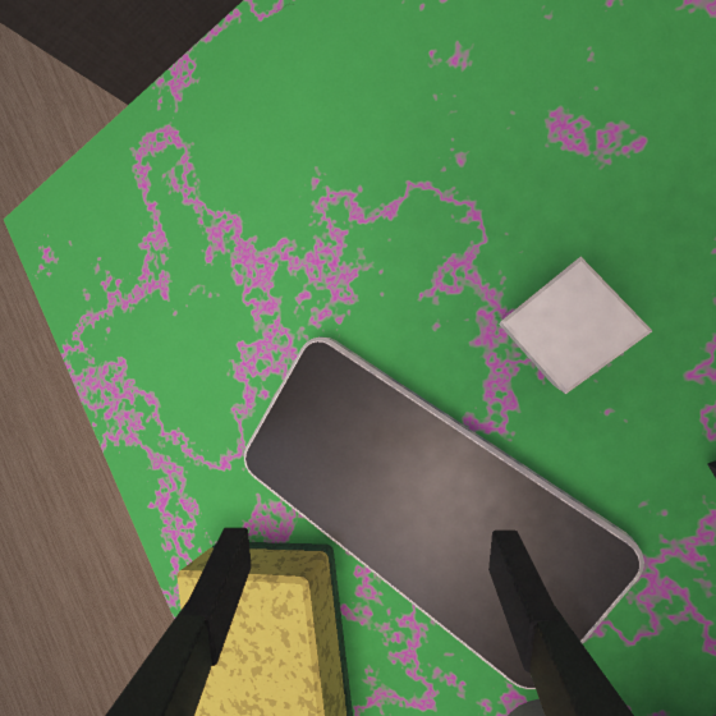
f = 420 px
From where the picture was taken, the sponge located at column 280, row 637 is about 17 cm away.
The camera is separated from the cube located at column 574, row 326 by 14 cm.
The straight-line distance between the cube located at column 574, row 326 and the phone located at column 431, row 503 is 9 cm.
The vector from the spot at column 156, row 310 to the sponge located at column 280, row 637 has a length of 17 cm.
Measured point to point, the spot at column 54, row 96 and the spot at column 35, row 688 are 184 cm apart.
The depth of the phone located at column 431, row 503 is 18 cm.
